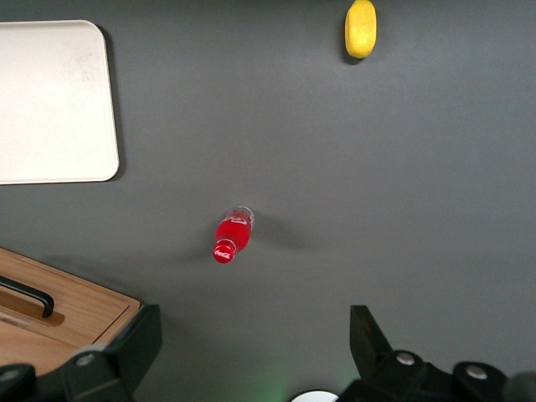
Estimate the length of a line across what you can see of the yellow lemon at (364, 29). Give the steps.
True span: about 5.1 cm
Edges: (344, 29), (377, 29)
Apparent span = 377 - 344 = 33 px
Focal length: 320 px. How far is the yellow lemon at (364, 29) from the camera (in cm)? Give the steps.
Distance from the camera = focal length * true span / apparent span = 320 * 5.1 / 33 = 49.5 cm
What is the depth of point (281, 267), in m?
0.626
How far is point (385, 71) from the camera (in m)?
0.558
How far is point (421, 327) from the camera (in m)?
0.652
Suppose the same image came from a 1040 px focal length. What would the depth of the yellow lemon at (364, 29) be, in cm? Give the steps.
Distance from the camera = focal length * true span / apparent span = 1040 * 5.1 / 33 = 160.7 cm
